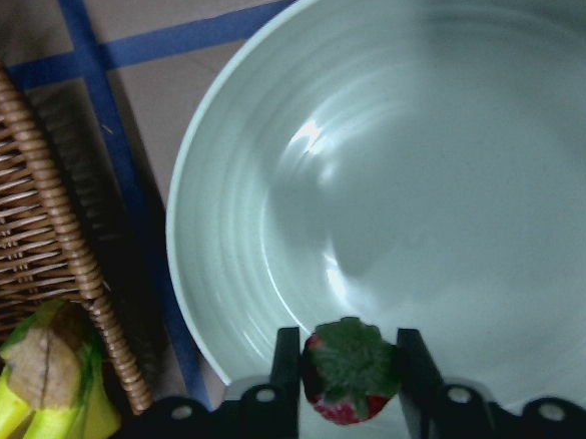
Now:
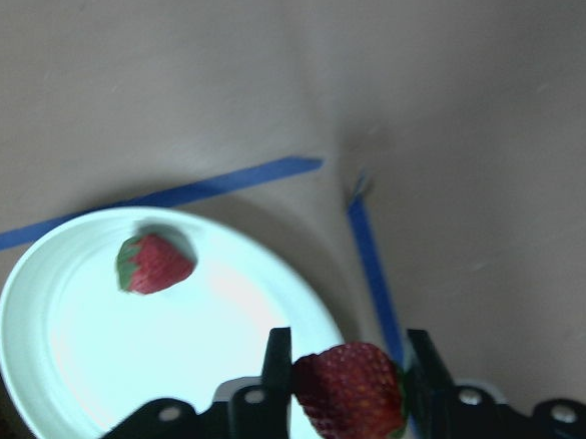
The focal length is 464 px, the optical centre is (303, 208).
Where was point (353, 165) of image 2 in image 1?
out of view
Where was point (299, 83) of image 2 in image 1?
out of view
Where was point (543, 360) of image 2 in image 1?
out of view
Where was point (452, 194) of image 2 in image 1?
out of view
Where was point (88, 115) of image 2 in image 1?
out of view
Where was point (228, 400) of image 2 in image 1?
on the gripper
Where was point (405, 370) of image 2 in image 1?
on the gripper
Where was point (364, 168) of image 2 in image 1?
out of view
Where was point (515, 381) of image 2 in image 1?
out of view
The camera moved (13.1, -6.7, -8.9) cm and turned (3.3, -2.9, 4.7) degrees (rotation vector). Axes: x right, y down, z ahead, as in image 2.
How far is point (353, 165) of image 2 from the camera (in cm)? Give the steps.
Same point in image 1: out of view, so can't triangulate
Depth ~ 22.5 cm
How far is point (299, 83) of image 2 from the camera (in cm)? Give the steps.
Same point in image 1: out of view, so can't triangulate
Depth ~ 21.8 cm
